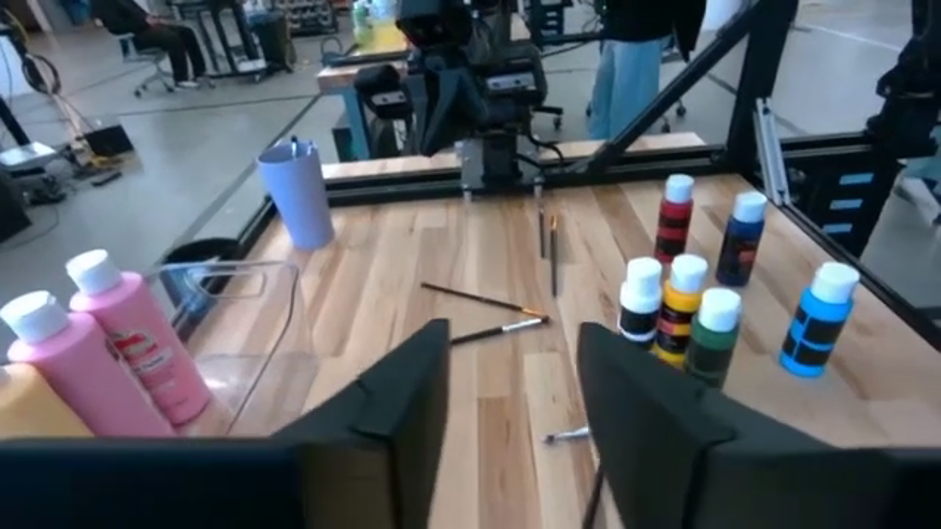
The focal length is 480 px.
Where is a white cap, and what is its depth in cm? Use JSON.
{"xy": [34, 315], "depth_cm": 29.9}
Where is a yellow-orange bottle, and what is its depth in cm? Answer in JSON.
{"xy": [687, 269], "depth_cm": 38.1}
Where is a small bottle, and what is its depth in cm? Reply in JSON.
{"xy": [825, 307], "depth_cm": 36.3}
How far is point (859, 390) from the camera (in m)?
0.38
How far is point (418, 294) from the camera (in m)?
0.55
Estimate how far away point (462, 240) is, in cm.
63.8
